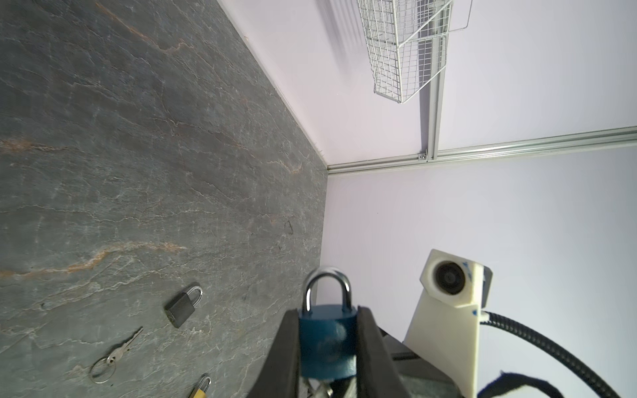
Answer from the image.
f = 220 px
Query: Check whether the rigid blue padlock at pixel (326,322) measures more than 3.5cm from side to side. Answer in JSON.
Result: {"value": false}
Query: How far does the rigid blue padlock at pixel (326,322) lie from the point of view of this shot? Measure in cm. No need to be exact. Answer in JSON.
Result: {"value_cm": 8}
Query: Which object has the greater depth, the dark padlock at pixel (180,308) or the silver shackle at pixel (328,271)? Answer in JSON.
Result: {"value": "dark padlock"}
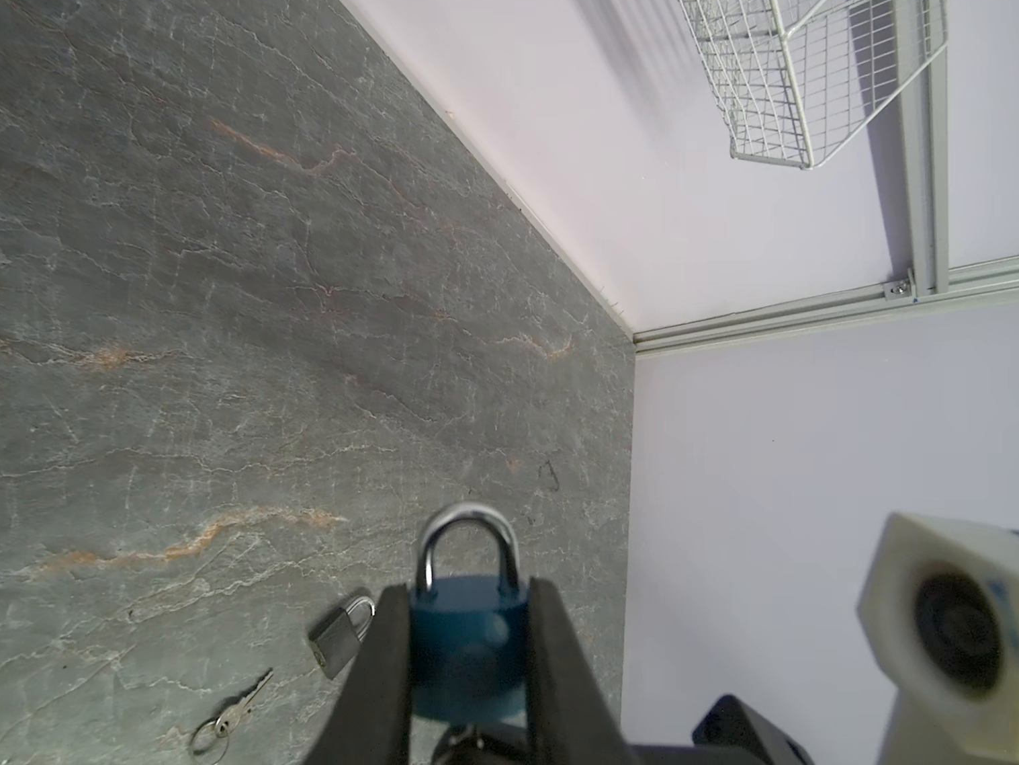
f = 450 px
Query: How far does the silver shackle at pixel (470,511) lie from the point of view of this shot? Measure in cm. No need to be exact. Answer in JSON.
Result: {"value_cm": 9}
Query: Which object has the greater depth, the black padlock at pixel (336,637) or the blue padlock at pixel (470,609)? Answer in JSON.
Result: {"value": "black padlock"}
